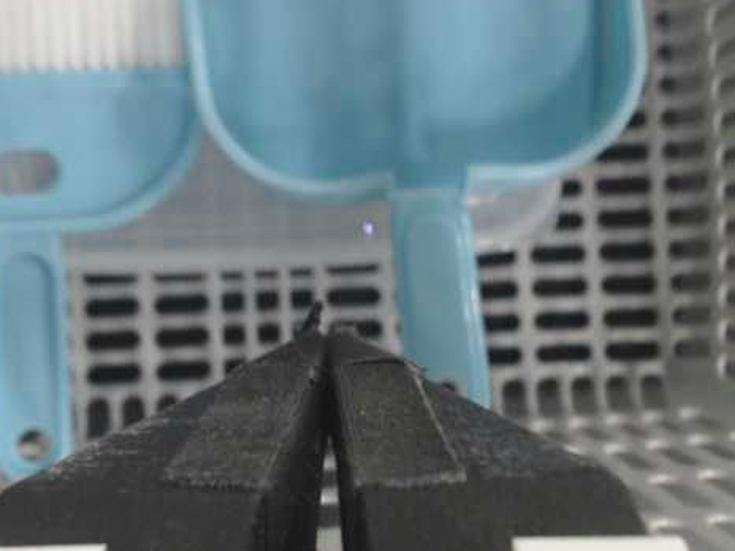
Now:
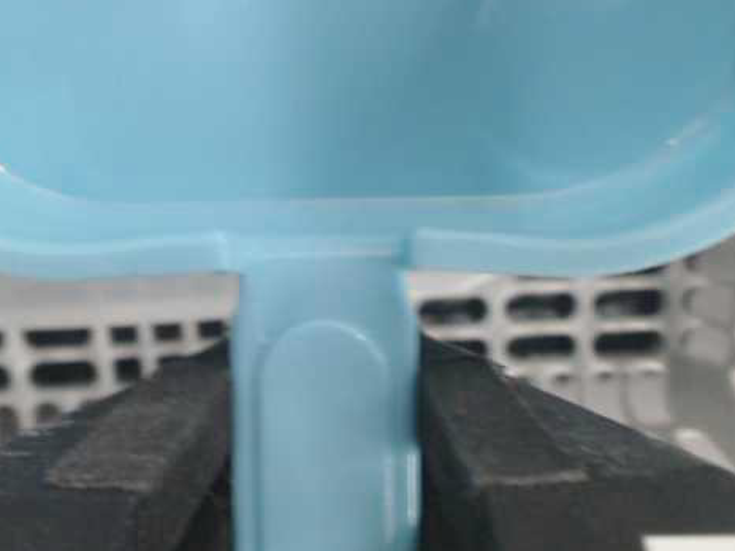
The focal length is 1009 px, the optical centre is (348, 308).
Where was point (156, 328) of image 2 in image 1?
[271, 310]
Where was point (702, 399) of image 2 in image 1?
[701, 380]
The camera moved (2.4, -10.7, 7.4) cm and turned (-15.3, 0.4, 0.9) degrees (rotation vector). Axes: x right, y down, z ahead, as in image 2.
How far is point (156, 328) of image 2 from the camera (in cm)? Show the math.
In image 1: (271, 310)
Lens distortion: small
Corrected for the turn = (271, 310) rotated by (15.3, -0.4, -0.9) degrees = (259, 35)
Disparity in y = 35 - 328 = -293 px
Pixels from centre = 35 - 308 = -273 px
Depth = (focal length * move down - pixels from centre * move ahead) / disparity = (1009 * (-10.7) - (-273) * 7.4) / (-293) = (-10796.3 - (-2020.2)) / (-293) = -8776.1 / (-293) = 30.0 cm
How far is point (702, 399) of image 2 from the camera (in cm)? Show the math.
In image 1: (701, 380)
Lens distortion: small
Corrected for the turn = (701, 380) rotated by (15.3, -0.4, -0.9) degrees = (698, 102)
Disparity in y = 102 - 399 = -297 px
Pixels from centre = 102 - 308 = -206 px
Depth = (focal length * move down - pixels from centre * move ahead) / disparity = (1009 * (-10.7) - (-206) * 7.4) / (-297) = (-10796.3 - (-1524.4)) / (-297) = -9271.9 / (-297) = 31.2 cm
